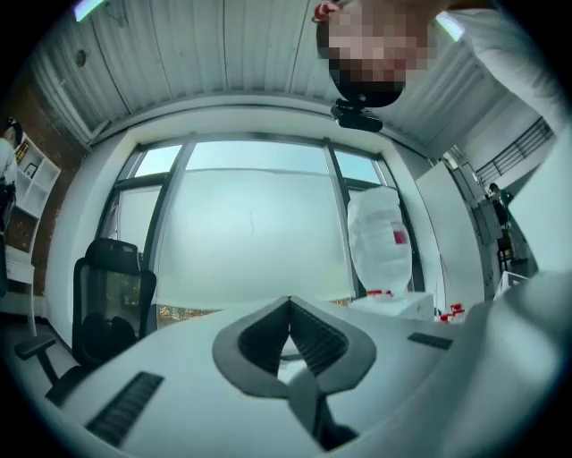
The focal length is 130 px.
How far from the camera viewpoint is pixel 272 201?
3.910ft

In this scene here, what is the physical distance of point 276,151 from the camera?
1.486 metres

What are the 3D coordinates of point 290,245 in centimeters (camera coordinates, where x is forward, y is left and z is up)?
(106.6, -2.9, -12.6)

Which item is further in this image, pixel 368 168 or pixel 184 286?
pixel 368 168

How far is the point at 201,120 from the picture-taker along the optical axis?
44.79 inches

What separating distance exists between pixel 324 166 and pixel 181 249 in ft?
5.538

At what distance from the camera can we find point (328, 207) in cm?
124.8

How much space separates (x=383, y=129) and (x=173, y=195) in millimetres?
2708

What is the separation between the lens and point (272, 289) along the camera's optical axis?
0.929 meters

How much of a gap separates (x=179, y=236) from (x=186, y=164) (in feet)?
2.839

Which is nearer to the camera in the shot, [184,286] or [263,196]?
[184,286]

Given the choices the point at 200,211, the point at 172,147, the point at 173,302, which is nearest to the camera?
the point at 173,302

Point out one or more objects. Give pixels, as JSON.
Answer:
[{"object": "window", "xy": [254, 227]}]

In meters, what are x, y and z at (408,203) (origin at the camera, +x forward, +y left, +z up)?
(1.268, -1.465, 0.315)

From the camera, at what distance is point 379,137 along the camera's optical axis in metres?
1.400

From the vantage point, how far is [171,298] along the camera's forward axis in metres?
0.789

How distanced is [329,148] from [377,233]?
4.680 ft

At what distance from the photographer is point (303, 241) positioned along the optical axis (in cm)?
109.4
